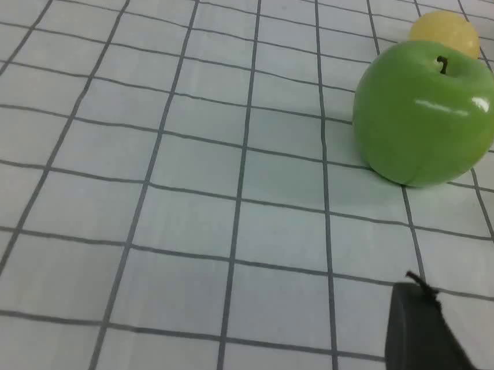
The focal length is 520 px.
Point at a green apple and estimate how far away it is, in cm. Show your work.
Position in the image: (428, 95)
Edge pixels: (358, 87), (491, 144)
Apparent span = sqrt((491 - 358)**2 + (144 - 87)**2) = 145 px
Real span ~ 7.7 cm
Depth = focal length * real span / apparent span = 520 * 7.7 / 145 = 27.6 cm
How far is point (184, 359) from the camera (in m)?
0.211
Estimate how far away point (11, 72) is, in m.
0.306
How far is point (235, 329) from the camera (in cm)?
22.5
